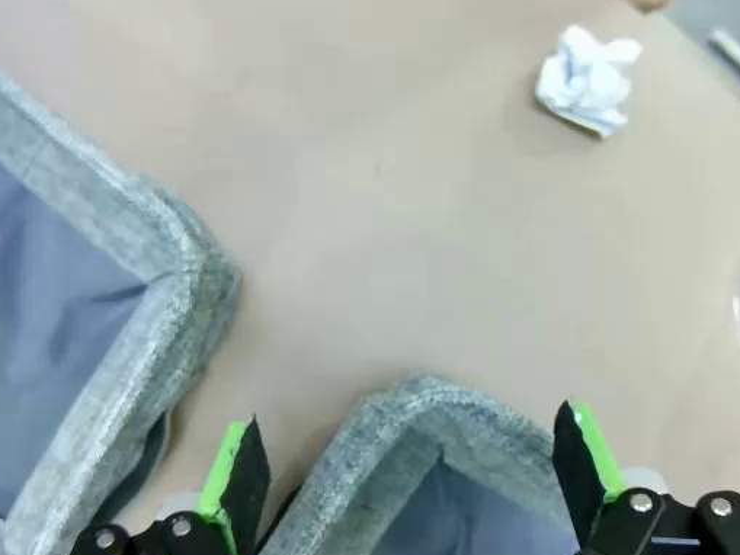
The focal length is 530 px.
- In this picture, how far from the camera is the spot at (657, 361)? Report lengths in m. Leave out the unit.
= 0.260
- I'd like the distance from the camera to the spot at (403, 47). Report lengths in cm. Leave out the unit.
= 27.1
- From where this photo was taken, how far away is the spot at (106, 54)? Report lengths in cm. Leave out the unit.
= 25.5
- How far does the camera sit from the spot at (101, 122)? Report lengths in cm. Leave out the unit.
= 24.9
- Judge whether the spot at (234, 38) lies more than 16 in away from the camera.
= no
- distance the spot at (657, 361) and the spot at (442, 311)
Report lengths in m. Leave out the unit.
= 0.126
